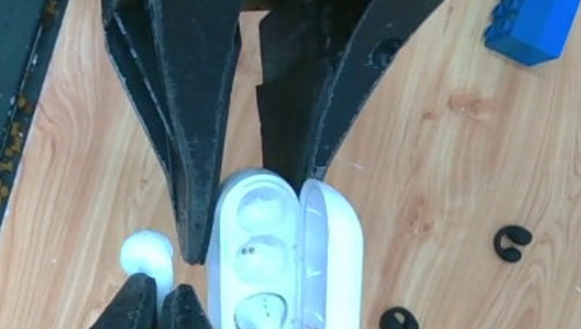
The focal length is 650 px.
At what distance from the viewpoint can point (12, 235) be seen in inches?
15.61

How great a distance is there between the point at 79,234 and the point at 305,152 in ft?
0.89

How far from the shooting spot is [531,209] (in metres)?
0.50

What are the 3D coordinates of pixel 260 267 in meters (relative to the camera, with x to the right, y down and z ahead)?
(-0.009, 0.029, 0.184)

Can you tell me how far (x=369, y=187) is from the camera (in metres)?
0.47

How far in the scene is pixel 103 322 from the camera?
109mm

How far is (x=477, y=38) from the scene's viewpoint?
1.615ft

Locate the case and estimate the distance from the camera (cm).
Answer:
(287,278), 18.7 cm

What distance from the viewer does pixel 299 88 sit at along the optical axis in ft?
0.61

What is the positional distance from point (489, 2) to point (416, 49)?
0.06 metres

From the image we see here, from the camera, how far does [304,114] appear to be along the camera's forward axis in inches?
7.18

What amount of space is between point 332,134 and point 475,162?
0.33 m

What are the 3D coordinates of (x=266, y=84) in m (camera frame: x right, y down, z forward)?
(-0.009, -0.025, 0.211)

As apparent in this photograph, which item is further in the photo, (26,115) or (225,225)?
(26,115)

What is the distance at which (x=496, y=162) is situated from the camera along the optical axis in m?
0.49

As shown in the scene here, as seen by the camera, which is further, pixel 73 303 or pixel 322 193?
pixel 73 303

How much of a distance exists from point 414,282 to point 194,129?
34.3 cm

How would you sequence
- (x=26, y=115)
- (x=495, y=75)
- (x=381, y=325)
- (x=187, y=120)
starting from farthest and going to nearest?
(x=495, y=75) → (x=381, y=325) → (x=26, y=115) → (x=187, y=120)

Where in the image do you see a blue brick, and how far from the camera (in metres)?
(537, 5), 0.468 metres
